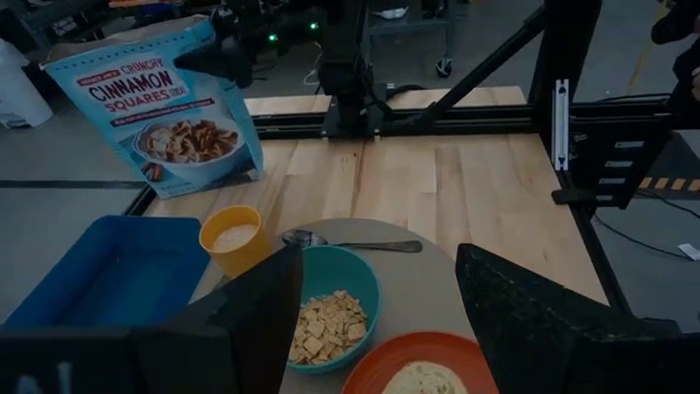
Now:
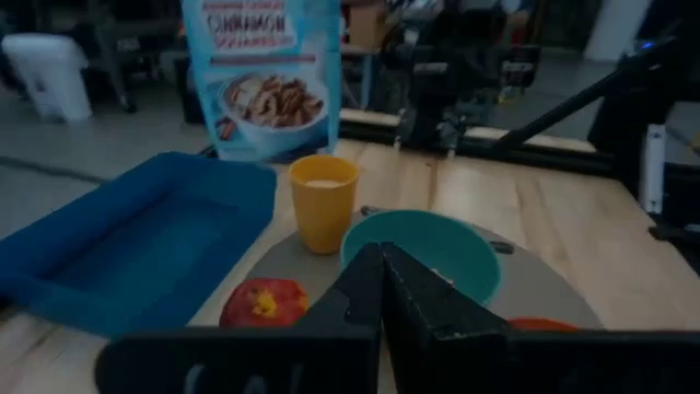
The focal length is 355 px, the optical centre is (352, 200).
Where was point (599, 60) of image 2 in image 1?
out of view
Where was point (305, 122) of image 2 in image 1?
[226, 151]
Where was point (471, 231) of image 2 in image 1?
[362, 263]
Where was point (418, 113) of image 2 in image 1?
[339, 103]
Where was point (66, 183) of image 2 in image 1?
[53, 194]
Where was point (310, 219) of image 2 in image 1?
[231, 271]
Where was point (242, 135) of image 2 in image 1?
[172, 173]
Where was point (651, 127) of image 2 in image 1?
[557, 82]
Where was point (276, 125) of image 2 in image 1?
[200, 159]
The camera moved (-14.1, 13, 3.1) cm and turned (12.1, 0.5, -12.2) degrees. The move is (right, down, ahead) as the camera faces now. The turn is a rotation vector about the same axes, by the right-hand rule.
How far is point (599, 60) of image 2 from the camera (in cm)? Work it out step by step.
Same point in image 1: out of view, so can't triangulate
Depth by eye ≈ 457.3 cm
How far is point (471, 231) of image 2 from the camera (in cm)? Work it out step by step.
Same point in image 1: (362, 263)
Lens distortion: small
Without the rotation = (362, 263) rotated by (-12.1, -0.5, 12.2) degrees = (337, 344)
Shift in x = 337 - 471 = -134 px
Pixels from centre = 337 - 352 = -15 px
Depth = (focal length * move right - pixels from centre * move ahead) / shift = (355 * (-14.1) - (-15) * 3.1) / (-134) = (-5005.5 - (-46.5)) / (-134) = -4959 / (-134) = 37.0 cm
